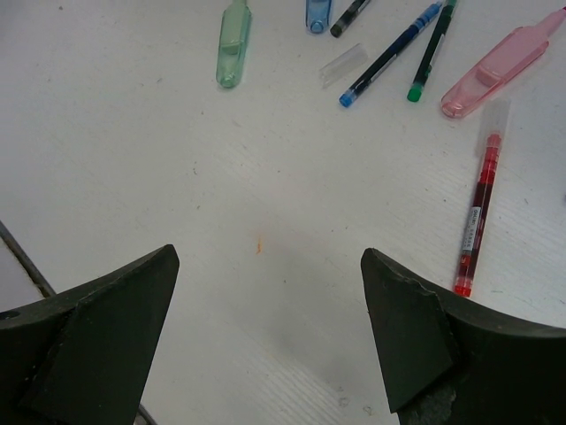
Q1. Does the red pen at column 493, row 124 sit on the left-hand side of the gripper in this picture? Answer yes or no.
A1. No

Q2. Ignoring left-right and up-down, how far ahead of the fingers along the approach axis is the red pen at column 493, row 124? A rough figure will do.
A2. Looks like 0.12 meters.

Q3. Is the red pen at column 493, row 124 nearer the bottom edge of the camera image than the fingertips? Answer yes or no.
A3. No.

